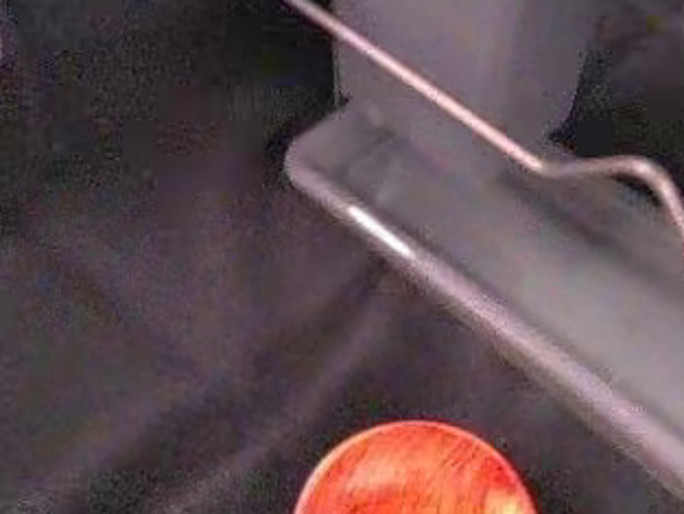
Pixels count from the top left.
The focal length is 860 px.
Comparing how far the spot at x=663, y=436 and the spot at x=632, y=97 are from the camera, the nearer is the spot at x=663, y=436.
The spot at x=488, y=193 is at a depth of 274 millimeters.
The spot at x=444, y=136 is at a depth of 248 millimeters.
